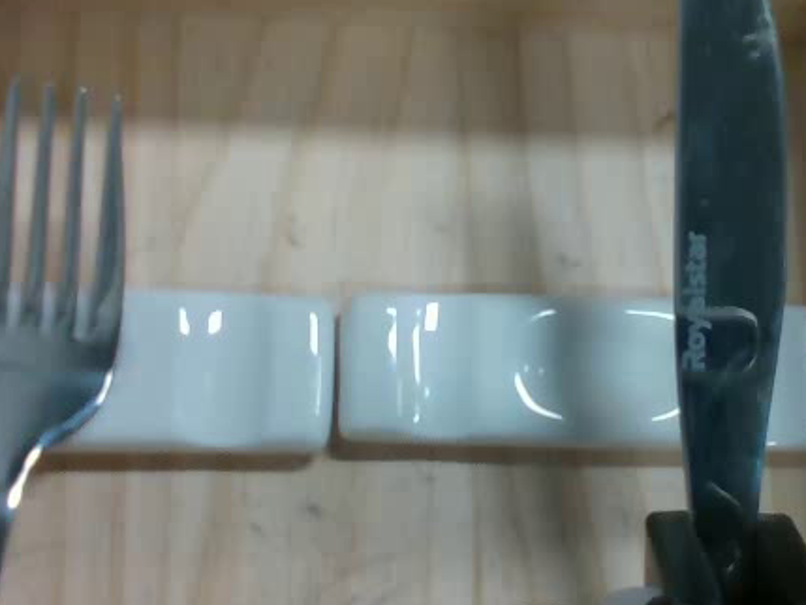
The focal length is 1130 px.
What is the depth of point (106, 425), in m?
0.227
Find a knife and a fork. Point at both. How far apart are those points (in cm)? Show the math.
Knife: at (728, 260), depth ≈ 17.5 cm
Fork: at (34, 354), depth ≈ 22.6 cm
Gap across the image ≈ 12.9 cm
Depth gap = 22.6 - 17.5 = 5.1 cm
Distance = √(gap across the image² + depth gap²) = √(12.9² + 5.1²) = 13.9 cm
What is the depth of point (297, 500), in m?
0.242
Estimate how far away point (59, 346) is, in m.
0.227
